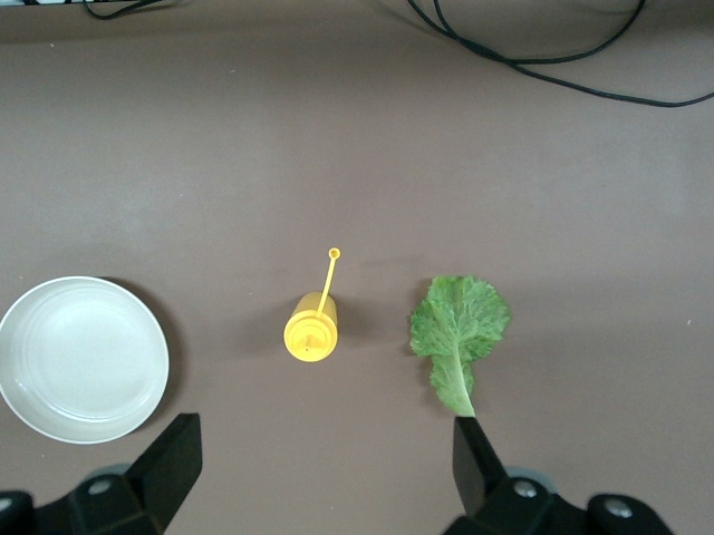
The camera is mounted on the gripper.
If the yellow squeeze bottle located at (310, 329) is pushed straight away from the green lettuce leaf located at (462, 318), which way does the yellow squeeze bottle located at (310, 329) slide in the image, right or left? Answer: left
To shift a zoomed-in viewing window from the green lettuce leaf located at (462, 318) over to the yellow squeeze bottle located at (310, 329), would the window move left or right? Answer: left
